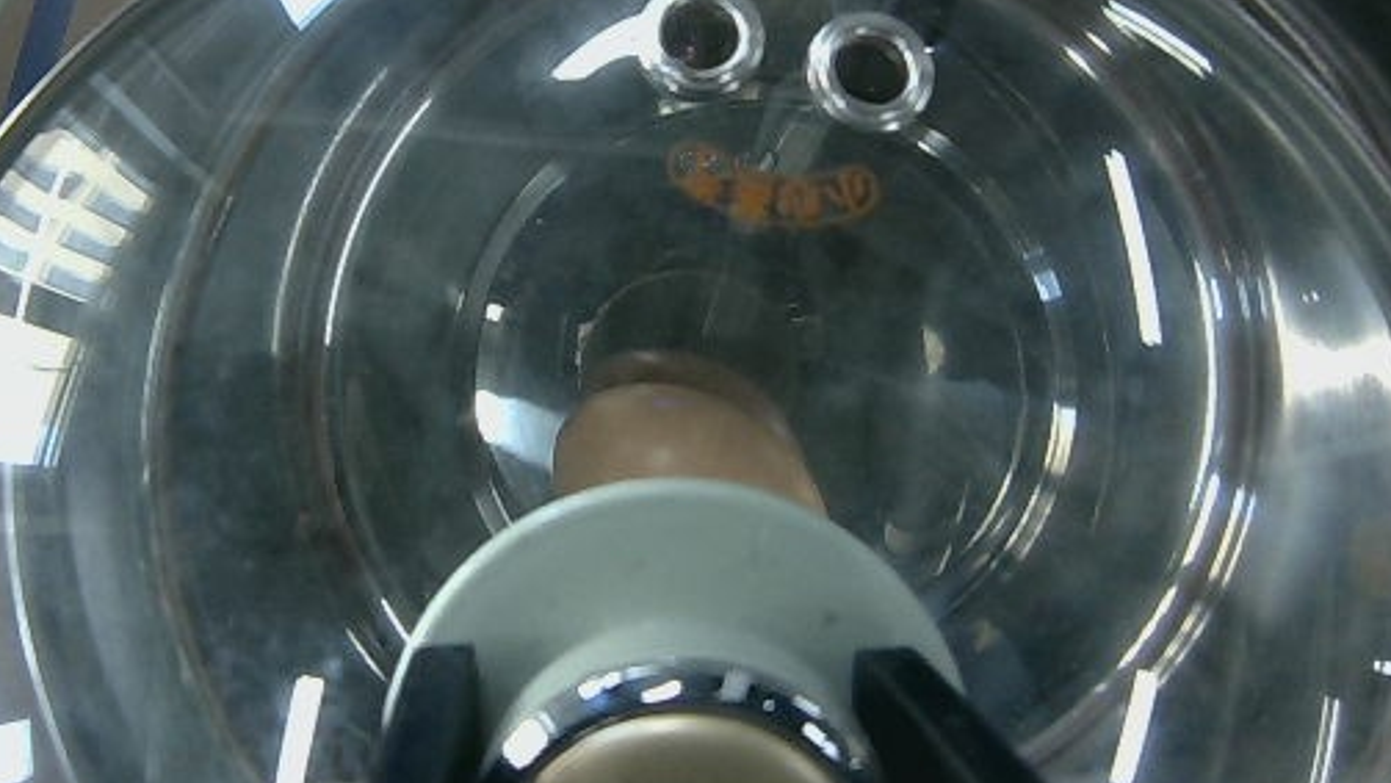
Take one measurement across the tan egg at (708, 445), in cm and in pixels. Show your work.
Actual span ≈ 5.0 cm
Endpoints: (564, 434), (801, 452)
Apparent span = √((801 − 564)² + (452 − 434)²) = 238 px
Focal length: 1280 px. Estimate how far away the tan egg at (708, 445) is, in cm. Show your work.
Distance = focal length × actual span / apparent span = 1280 × 5.0 / 238 = 26.9 cm
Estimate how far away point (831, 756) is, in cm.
12.5
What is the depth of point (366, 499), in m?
0.27
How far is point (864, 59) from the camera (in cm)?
23.4
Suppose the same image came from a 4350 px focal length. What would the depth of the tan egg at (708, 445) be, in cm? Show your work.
Distance = focal length × actual span / apparent span = 4350 × 5.0 / 238 = 91.4 cm
